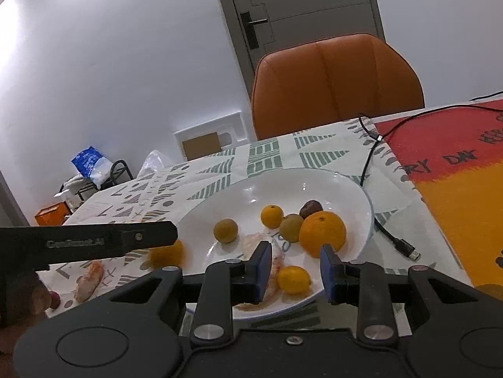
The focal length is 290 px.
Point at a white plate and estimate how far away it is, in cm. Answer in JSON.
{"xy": [287, 188], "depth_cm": 33.2}
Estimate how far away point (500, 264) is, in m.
0.192
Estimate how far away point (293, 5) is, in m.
1.444
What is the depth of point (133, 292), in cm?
7.2
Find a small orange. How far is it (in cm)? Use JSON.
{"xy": [324, 227], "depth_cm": 23.9}
